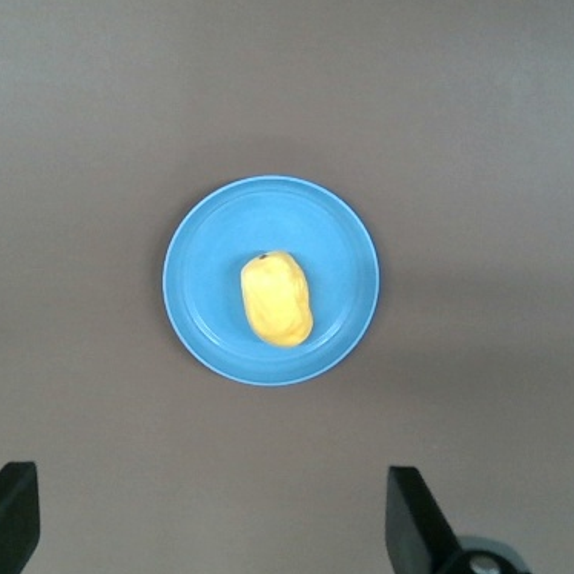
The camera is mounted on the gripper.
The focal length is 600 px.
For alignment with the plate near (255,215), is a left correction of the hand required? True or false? false
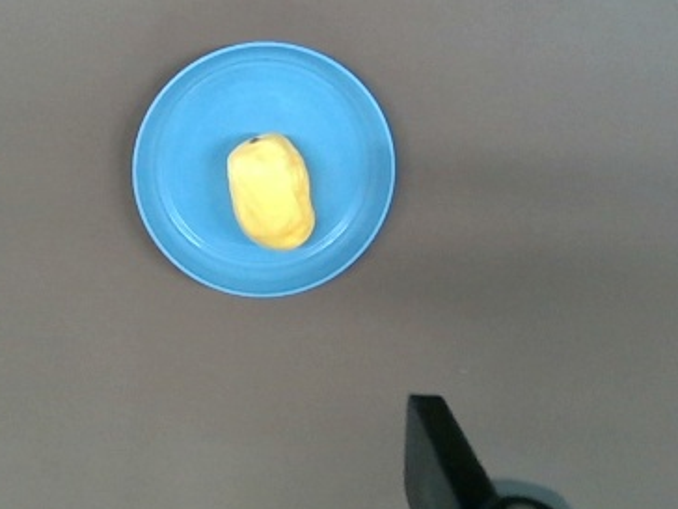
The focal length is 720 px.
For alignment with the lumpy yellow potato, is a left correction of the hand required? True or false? false
